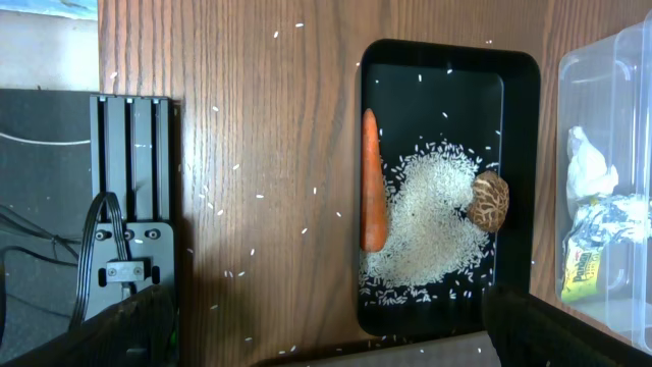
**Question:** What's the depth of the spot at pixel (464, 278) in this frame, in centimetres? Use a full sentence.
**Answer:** The z-distance from the camera to the spot at pixel (464, 278) is 36.4cm.

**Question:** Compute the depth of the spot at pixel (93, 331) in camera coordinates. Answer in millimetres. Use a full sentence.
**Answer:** The spot at pixel (93, 331) is at a depth of 65mm.

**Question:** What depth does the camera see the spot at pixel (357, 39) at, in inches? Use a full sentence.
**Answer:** The spot at pixel (357, 39) lies at roughly 12.6in from the camera.

